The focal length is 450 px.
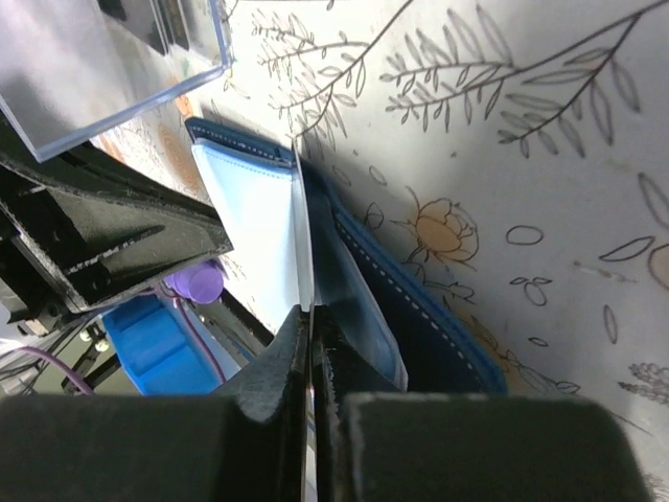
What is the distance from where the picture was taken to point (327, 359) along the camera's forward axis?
95 mm

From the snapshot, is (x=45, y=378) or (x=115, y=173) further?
(x=45, y=378)

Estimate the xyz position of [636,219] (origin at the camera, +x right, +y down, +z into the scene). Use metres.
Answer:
(0.045, -0.005, 0.070)

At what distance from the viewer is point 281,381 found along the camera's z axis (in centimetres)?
8.3

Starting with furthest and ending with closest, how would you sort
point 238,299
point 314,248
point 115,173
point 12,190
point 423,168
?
point 238,299 → point 115,173 → point 12,190 → point 314,248 → point 423,168

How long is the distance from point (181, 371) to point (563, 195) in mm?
825

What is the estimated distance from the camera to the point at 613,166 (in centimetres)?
6.8

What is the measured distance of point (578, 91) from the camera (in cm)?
6.6

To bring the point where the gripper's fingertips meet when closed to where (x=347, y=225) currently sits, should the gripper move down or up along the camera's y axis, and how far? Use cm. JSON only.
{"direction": "up", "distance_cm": 2.7}

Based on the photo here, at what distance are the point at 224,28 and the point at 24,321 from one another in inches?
6.14

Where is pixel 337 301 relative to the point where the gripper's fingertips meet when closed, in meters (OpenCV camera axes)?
(0.008, -0.003, 0.000)

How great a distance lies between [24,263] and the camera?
19.8 cm

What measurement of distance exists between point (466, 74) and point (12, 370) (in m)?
0.952

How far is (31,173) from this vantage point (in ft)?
0.574

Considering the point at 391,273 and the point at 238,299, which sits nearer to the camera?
the point at 391,273

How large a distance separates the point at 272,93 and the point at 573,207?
89 millimetres

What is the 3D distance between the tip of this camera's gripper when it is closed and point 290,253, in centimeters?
3.5

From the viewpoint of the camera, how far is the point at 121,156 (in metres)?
0.380

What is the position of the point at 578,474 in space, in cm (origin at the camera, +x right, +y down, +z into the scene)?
(1.6, 1.5, 3.0)

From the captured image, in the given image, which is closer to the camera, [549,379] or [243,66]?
[549,379]

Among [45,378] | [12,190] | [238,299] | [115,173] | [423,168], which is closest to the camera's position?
[423,168]

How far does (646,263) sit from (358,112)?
2.57 inches

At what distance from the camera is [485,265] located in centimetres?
10.1

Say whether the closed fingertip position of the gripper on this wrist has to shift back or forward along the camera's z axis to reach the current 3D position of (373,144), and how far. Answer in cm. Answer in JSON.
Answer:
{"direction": "back", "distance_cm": 4.0}

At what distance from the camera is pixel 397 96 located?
0.094m

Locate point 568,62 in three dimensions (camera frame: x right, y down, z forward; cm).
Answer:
(3.3, -2.7, 6.5)
